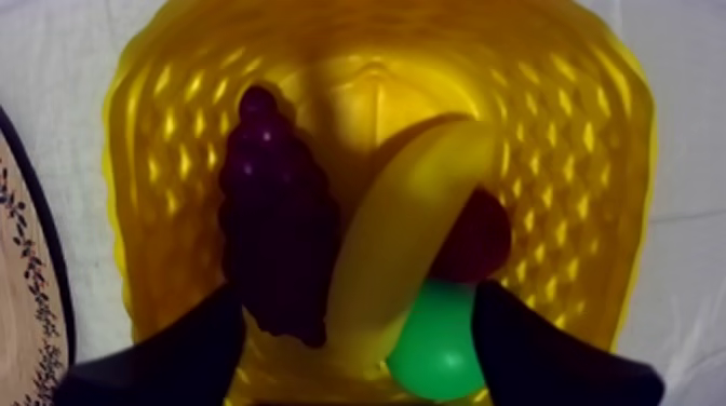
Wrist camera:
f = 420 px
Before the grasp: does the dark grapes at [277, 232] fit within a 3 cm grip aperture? No
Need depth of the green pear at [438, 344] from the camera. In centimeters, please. 18.6 cm
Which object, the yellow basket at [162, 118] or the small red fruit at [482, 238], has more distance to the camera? The small red fruit
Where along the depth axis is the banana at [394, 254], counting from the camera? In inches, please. 6.7 in
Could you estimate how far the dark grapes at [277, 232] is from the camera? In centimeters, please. 16.4 cm
